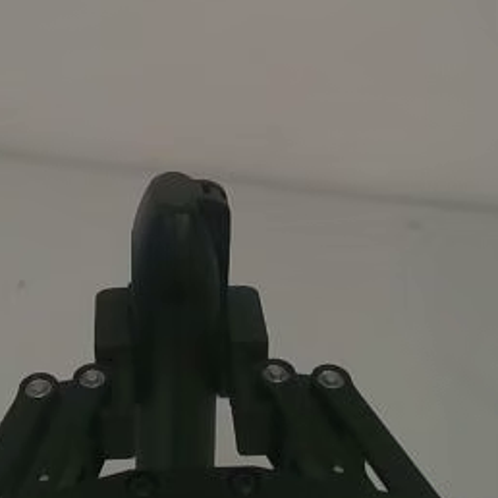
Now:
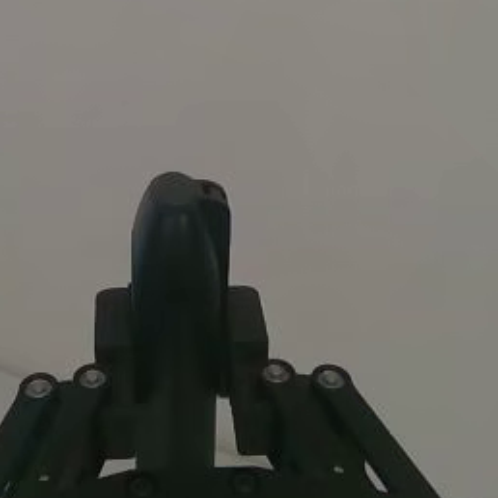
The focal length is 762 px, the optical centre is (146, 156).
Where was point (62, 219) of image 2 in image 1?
out of view
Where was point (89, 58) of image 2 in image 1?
out of view
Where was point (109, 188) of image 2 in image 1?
out of view
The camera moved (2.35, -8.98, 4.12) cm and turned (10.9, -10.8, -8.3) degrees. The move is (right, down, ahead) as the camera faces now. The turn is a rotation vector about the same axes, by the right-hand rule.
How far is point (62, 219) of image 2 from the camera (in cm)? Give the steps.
Match in image 1: out of view, so can't triangulate
Estimated depth ≈ 54.9 cm
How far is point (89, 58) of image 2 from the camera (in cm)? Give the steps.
Match in image 1: out of view, so can't triangulate
Estimated depth ≈ 50.9 cm
